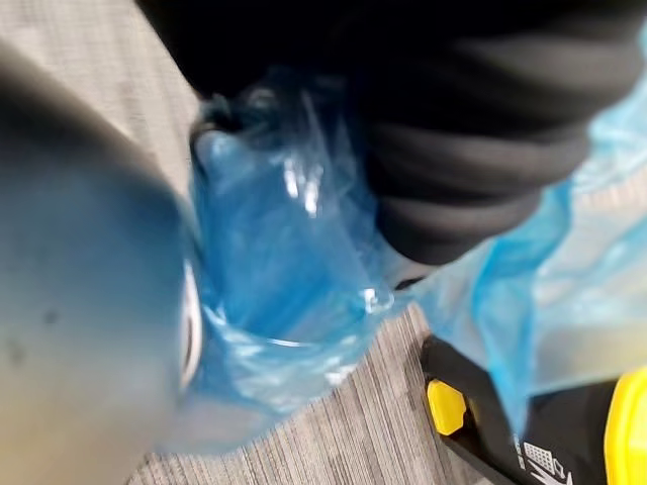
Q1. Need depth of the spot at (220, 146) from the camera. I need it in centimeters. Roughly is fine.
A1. 7 centimeters

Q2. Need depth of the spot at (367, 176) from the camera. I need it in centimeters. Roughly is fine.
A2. 6 centimeters

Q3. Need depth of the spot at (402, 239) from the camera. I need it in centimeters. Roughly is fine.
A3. 6 centimeters

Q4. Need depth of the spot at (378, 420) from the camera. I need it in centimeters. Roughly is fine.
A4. 67 centimeters

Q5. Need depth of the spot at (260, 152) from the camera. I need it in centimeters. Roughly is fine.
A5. 7 centimeters

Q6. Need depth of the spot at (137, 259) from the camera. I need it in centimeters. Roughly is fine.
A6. 7 centimeters

